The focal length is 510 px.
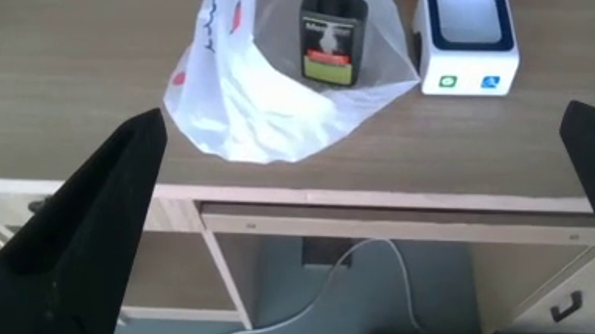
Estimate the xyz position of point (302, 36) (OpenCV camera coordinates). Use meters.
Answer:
(0.003, -0.128, 0.502)

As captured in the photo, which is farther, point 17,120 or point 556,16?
point 556,16

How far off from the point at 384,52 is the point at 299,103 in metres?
0.160

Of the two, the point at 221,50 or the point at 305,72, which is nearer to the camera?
the point at 221,50

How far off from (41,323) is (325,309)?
109.2cm

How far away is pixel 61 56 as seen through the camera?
1.897 feet

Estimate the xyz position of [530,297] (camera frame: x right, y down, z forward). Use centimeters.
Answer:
(38.2, 21.4, 85.2)

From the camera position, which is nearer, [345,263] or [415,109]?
[415,109]

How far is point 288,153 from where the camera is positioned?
465 mm

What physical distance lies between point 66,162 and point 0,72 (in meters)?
0.155

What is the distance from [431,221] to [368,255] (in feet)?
2.151

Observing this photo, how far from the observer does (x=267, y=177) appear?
49.1 cm

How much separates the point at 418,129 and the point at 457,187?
7.3cm

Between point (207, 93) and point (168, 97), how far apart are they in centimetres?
4.6

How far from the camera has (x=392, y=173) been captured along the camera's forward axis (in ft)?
1.623

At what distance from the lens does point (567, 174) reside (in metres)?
0.495

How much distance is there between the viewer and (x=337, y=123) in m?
0.447

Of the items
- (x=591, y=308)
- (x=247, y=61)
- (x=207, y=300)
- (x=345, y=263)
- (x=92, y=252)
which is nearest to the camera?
(x=92, y=252)

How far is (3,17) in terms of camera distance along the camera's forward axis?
24.14 inches

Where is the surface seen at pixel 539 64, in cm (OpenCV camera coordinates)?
(27.1, -11.5, 57.0)

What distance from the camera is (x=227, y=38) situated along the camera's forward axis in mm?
436

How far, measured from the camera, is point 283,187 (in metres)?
0.485

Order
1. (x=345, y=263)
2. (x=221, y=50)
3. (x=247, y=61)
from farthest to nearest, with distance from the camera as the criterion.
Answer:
(x=345, y=263), (x=221, y=50), (x=247, y=61)
